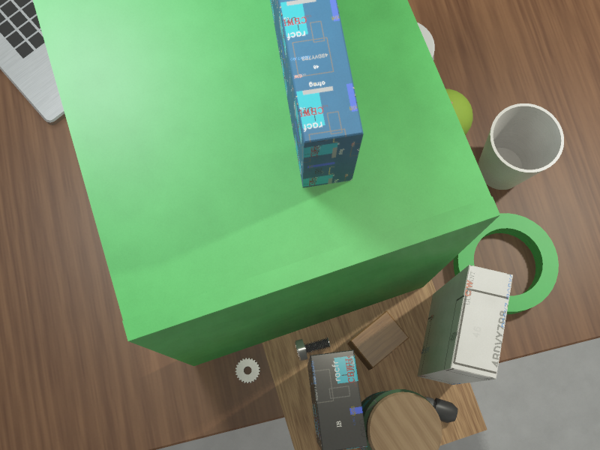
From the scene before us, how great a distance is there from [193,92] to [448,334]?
0.32 meters

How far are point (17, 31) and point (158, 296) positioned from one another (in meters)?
0.54

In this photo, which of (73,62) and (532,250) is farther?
(532,250)

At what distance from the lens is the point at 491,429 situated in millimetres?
1495

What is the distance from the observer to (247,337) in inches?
26.76

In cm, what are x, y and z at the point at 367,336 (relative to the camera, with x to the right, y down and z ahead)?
(7.0, 11.6, 73.8)

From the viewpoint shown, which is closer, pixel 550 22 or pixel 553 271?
pixel 553 271

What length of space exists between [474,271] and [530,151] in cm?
24.4

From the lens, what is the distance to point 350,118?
41.5cm

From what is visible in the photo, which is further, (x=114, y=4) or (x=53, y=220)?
(x=53, y=220)

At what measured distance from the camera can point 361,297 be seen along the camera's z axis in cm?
68.7

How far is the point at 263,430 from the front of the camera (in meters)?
1.49

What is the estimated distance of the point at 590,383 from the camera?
151.9 cm

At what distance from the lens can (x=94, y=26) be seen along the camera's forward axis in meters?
0.53

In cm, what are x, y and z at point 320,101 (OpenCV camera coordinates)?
(1.2, -7.3, 41.8)

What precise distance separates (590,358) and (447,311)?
3.295 ft

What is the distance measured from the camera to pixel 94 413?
29.95 inches

